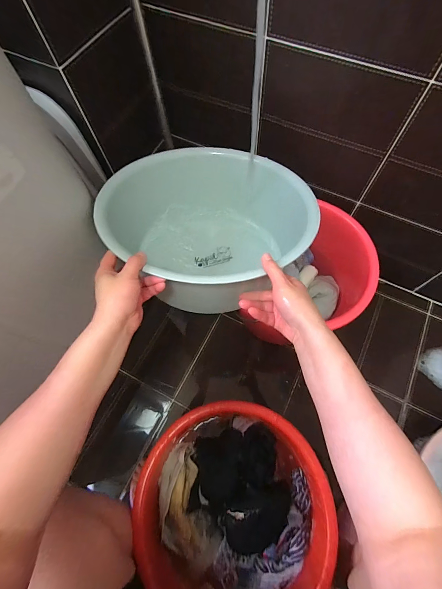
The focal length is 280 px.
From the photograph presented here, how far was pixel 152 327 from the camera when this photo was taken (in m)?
0.940

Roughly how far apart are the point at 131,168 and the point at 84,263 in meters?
0.219

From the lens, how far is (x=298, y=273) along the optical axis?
0.804 metres

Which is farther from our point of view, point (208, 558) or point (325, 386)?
point (208, 558)

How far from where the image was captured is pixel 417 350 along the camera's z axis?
0.883m

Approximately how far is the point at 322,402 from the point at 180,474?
373 millimetres

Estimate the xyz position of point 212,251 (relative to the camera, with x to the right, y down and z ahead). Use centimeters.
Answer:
(-1.7, -9.6, 61.7)

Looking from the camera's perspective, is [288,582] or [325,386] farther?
[288,582]

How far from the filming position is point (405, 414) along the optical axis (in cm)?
80.4

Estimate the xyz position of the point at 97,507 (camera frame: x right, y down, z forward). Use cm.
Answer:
(-18.6, 32.2, 44.6)

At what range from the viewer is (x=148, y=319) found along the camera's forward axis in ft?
3.031

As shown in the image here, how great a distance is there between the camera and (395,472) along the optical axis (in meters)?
0.278

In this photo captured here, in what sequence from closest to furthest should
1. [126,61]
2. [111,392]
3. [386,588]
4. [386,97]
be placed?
[386,588] → [386,97] → [126,61] → [111,392]

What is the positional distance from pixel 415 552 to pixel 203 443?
41.7 cm

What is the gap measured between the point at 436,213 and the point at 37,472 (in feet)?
2.792

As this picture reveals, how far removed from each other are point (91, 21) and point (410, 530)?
85.4cm

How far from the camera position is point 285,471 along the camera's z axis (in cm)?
56.9

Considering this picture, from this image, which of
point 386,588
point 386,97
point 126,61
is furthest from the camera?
point 126,61

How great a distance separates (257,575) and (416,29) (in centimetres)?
95.0

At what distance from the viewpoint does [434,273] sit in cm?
85.8

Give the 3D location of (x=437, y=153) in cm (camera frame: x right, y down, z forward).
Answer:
(44.3, -28.9, 55.9)

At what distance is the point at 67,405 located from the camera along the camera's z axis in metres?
0.312

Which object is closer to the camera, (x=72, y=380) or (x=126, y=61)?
(x=72, y=380)
